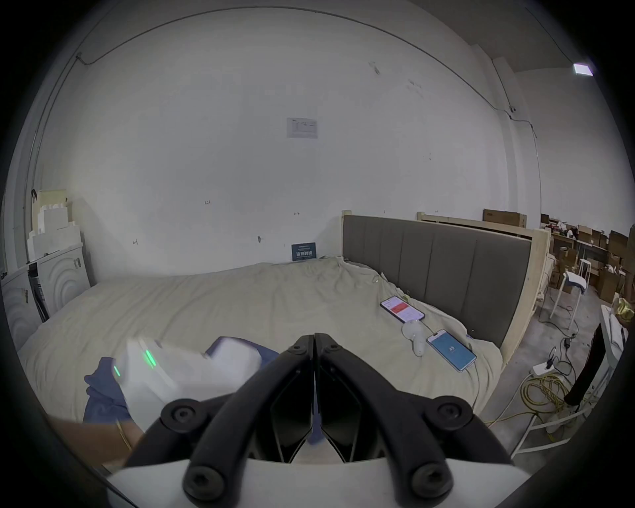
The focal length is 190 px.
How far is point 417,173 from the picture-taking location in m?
1.518

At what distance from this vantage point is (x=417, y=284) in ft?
2.060

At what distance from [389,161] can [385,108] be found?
53.4 centimetres

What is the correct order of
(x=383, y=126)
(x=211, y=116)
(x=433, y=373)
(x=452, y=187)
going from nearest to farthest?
(x=433, y=373)
(x=211, y=116)
(x=383, y=126)
(x=452, y=187)

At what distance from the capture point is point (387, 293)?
703 mm

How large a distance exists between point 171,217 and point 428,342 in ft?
4.995

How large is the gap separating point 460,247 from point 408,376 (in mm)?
378

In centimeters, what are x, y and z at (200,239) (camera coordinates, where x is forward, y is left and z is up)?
(111.7, 79.8, 10.3)

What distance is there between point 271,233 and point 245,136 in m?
0.707

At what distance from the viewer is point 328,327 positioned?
1.817ft

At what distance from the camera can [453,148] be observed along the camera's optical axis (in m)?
1.604

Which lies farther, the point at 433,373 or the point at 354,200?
the point at 354,200

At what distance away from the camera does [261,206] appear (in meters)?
1.201

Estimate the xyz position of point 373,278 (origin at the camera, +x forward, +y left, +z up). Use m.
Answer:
(0.836, -0.256, -0.112)

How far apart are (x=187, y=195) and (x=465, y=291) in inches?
59.76

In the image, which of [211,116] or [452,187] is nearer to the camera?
[211,116]

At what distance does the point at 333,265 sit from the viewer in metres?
1.099

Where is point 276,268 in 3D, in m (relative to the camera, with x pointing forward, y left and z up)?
(1.127, 0.251, -0.087)

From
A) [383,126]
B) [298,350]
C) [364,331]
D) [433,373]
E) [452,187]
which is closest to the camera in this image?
[298,350]

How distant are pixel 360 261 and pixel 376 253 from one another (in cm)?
17.4

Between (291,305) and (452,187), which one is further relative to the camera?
(452,187)

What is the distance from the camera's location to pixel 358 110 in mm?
1227

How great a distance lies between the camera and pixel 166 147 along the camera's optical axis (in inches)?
34.93
